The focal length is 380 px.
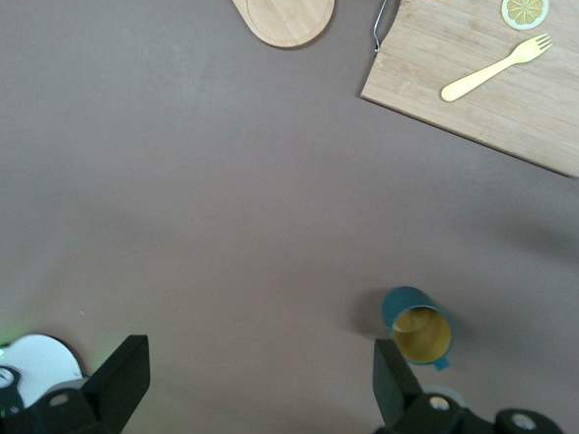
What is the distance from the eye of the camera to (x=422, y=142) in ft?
1.85

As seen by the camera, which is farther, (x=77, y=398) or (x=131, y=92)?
(x=131, y=92)

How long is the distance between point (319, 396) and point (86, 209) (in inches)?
19.28

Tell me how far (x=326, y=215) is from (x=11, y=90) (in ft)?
1.81

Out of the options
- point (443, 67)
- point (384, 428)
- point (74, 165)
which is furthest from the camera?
point (74, 165)

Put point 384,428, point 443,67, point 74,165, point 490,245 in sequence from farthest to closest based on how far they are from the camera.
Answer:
point 74,165 → point 490,245 → point 443,67 → point 384,428

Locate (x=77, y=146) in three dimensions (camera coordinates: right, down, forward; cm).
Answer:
(-34.5, -11.5, 61.4)

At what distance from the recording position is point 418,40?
0.54 m

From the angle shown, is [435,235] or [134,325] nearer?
[435,235]

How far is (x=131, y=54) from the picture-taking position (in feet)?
1.93

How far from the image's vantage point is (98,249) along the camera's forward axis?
2.070 feet

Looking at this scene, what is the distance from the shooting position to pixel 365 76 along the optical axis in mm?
560

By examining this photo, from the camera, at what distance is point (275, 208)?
0.59 m

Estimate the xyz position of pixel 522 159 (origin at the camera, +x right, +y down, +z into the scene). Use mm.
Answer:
(334, -83, 548)

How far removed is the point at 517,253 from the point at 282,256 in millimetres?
352

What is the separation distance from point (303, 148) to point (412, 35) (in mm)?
221

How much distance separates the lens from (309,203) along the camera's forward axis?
1.933 feet

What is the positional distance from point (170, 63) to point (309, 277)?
1.301 feet

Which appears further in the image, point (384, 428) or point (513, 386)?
point (513, 386)

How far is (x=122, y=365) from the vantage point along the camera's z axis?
12.6 centimetres

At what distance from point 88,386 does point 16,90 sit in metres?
0.68

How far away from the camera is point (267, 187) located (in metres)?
0.59

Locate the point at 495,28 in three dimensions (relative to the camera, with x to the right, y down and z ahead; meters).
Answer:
(0.285, -0.261, 0.524)
